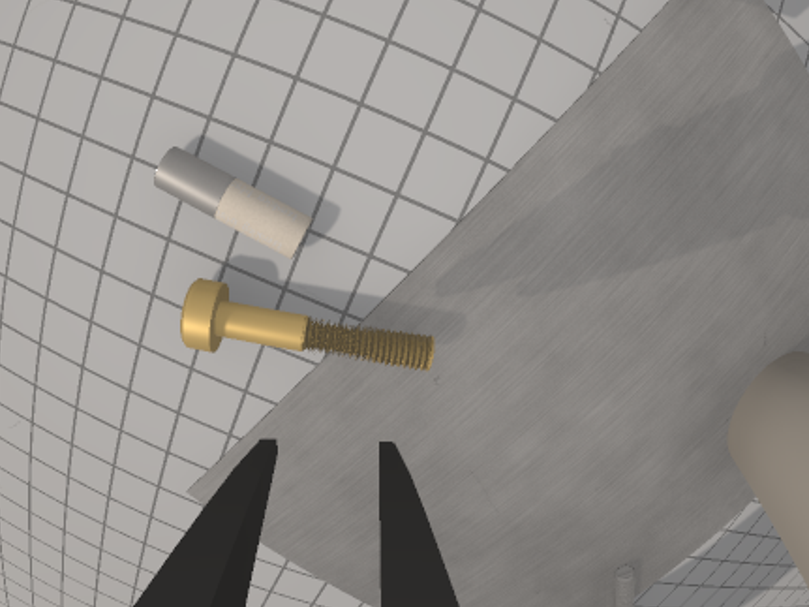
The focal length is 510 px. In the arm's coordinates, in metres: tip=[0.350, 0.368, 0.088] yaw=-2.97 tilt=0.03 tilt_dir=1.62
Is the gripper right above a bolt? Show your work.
Bolt: pixel (291, 329)
Spot straight below the gripper: (341, 343)
Offset right in the image ≈ -0.014 m
Offset up in the image ≈ 0.012 m
Image right, in the arm's axes = (cos(yaw), sin(yaw)) = (cos(-2.97), sin(-2.97)) = (-0.985, -0.171)
Image up, in the arm's axes = (-sin(yaw), cos(yaw)) = (0.171, -0.985)
Move = offset right * image right + offset up * image up = -0.014 * (-0.985, -0.171) + 0.012 * (0.171, -0.985) = (0.016, -0.009) m
Goal = tip + move = (0.350, 0.368) + (0.016, -0.009) = (0.366, 0.359) m
Length of the move = sqrt(0.016^2 + (-0.009)^2) = 0.018 m
Lined up (within 0.02 m)? 0.018 < 0.02, so yes
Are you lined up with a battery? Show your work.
Battery: pixel (231, 202)
Spot straight below the gripper: (341, 343)
Offset right in the image ≈ -0.032 m
Offset up in the image ≈ 0.050 m
Image right, in the arm's axes = (cos(yaw), sin(yaw)) = (cos(-2.97), sin(-2.97)) = (-0.985, -0.171)
Image up, in the arm's axes = (-sin(yaw), cos(yaw)) = (0.171, -0.985)
Move = offset right * image right + offset up * image up = -0.032 * (-0.985, -0.171) + 0.050 * (0.171, -0.985) = (0.040, -0.044) m
Goal = tip + move = (0.350, 0.368) + (0.040, -0.044) = (0.390, 0.324) m
Length of the move = sqrt(0.040^2 + (-0.044)^2) = 0.059 m
Lined up (within 0.02 m)? 0.059 >= 0.02, so no
